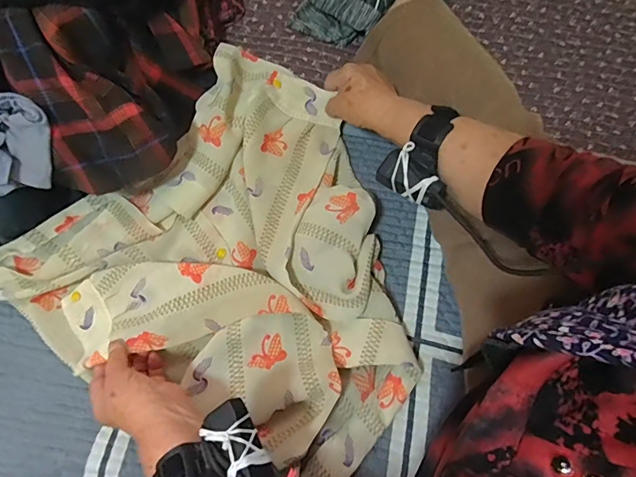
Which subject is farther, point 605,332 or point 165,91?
point 165,91

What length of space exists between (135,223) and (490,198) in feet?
1.37

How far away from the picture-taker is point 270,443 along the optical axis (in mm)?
463

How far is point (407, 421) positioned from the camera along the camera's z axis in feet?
1.62

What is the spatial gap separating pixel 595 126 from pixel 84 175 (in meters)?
0.65

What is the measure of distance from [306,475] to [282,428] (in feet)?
0.18

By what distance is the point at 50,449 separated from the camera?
49.3 centimetres

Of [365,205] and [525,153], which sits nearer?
[525,153]

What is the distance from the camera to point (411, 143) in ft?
1.47

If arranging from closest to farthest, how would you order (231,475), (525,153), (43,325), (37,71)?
(231,475) < (525,153) < (37,71) < (43,325)

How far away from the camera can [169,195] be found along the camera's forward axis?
553 millimetres

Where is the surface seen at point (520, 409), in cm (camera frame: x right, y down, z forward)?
(11.6, 9.8, 25.1)

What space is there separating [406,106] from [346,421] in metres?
0.36

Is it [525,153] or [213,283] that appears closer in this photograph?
[525,153]

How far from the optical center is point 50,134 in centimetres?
46.4

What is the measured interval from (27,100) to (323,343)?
1.379 ft

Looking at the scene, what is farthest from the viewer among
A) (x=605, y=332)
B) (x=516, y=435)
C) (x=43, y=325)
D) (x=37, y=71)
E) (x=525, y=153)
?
(x=43, y=325)

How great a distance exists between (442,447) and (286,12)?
0.61m

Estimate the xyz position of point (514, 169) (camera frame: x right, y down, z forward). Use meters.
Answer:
(0.175, -0.062, 0.385)

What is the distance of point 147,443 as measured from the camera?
38.2 centimetres

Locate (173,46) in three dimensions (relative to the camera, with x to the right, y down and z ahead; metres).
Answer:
(-0.188, -0.249, 0.556)

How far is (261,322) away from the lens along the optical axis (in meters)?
0.50

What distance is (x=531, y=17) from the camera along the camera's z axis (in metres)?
0.62
